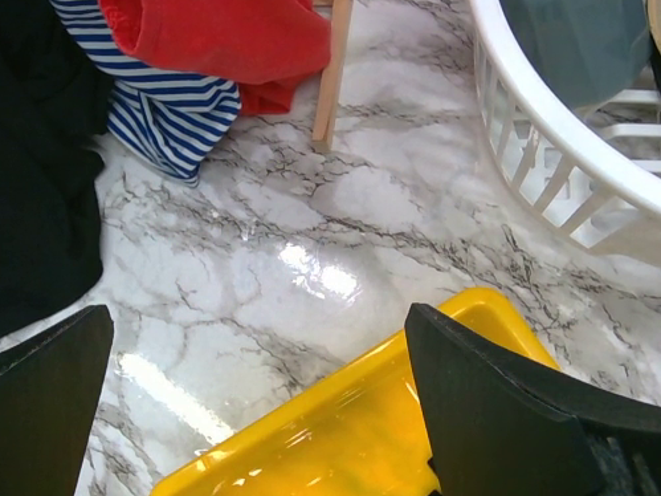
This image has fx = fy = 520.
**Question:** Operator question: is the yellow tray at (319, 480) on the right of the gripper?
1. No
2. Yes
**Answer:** 2. Yes

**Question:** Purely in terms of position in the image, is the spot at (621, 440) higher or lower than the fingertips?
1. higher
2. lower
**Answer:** 2. lower

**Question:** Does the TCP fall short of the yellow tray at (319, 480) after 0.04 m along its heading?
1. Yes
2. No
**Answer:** 2. No

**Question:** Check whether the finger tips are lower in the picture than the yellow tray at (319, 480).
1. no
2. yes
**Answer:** 1. no

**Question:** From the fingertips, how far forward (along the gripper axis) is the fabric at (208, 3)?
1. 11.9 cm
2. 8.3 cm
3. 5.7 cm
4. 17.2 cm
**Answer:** 4. 17.2 cm

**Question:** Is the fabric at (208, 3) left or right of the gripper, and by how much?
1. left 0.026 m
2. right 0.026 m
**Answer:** 1. left 0.026 m

